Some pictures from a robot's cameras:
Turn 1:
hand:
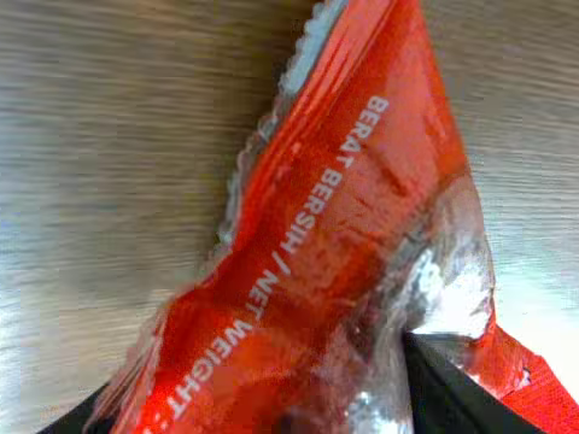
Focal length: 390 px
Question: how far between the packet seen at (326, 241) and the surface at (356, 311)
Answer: Approximately 1.6 cm.

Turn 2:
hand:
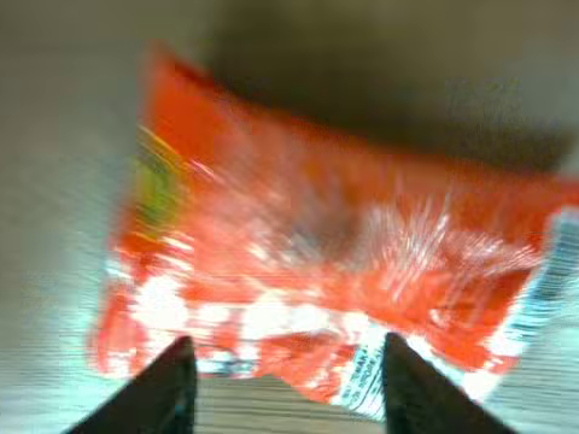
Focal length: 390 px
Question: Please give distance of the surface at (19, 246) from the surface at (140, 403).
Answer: Approximately 12.0 cm.

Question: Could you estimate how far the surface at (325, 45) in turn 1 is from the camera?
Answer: Approximately 6.6 cm.

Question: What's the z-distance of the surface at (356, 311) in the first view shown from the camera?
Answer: Approximately 7.7 cm.

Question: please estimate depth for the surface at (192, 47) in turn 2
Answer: Approximately 11.7 cm.

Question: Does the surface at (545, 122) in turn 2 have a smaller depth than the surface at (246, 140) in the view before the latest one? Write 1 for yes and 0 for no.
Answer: 0

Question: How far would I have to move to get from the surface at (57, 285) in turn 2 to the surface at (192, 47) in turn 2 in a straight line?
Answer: Approximately 10.7 cm.

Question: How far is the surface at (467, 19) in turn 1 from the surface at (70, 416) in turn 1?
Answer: Approximately 9.7 cm.

